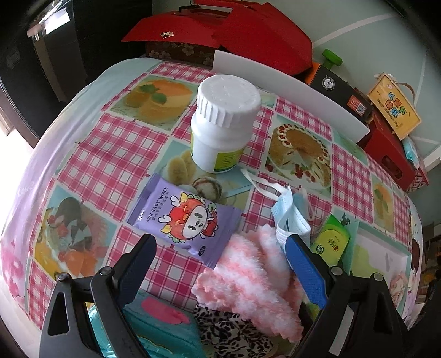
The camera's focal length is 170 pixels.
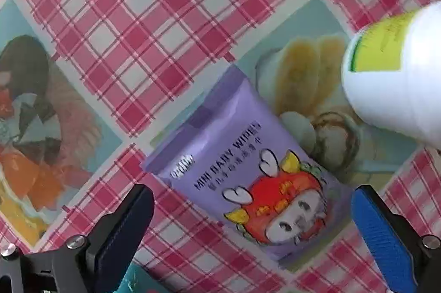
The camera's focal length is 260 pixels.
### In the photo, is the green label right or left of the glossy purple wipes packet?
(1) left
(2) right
(2)

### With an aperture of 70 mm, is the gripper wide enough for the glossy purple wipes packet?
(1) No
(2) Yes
(2)

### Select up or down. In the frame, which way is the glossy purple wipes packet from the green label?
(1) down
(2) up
(1)

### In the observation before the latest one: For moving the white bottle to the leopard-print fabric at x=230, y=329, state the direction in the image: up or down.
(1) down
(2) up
(1)

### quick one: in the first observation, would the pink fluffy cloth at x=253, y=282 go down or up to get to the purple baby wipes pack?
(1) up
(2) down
(1)

